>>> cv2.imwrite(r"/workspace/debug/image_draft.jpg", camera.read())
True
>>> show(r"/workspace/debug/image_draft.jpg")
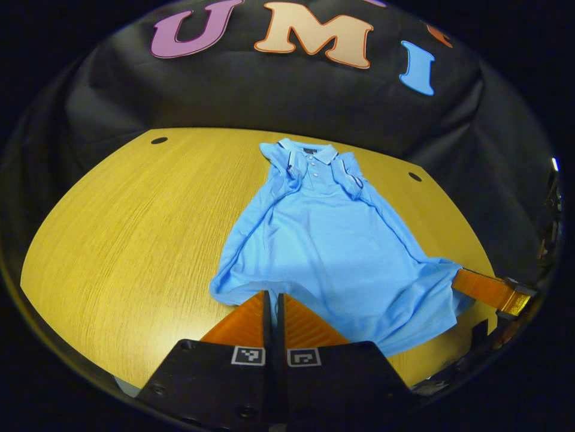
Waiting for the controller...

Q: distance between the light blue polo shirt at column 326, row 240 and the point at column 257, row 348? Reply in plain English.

Around 0.204 m, point to point.

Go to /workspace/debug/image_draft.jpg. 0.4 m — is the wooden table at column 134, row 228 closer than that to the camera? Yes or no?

yes

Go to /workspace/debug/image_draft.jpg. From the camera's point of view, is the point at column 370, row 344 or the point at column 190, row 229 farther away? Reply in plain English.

The point at column 190, row 229 is farther.

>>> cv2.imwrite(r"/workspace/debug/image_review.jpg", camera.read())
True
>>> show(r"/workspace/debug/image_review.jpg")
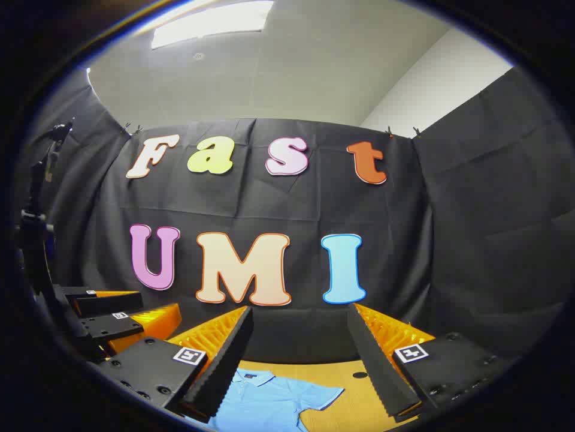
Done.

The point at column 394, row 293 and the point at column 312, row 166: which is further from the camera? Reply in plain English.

Probably the point at column 312, row 166.

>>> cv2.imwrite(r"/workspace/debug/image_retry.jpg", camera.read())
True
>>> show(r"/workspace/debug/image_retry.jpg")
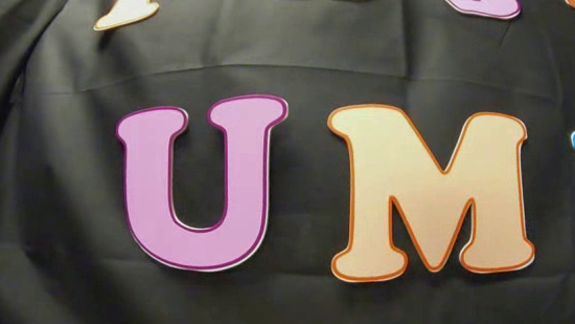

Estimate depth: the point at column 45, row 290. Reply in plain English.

Maybe 0.522 m.

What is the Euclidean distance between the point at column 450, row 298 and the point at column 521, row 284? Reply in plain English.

My estimate is 0.129 m.

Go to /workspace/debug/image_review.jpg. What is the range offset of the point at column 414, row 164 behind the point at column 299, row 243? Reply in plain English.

0.258 m.

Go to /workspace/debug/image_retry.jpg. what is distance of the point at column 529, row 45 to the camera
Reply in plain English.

0.540 m or so.

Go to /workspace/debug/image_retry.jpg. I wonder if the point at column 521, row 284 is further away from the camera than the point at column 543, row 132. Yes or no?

no

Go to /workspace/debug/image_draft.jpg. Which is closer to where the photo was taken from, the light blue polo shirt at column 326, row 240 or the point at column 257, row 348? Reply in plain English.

The point at column 257, row 348 is closer.

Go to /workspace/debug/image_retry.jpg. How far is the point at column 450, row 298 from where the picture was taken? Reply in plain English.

0.421 m.

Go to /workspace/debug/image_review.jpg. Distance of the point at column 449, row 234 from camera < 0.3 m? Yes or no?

no

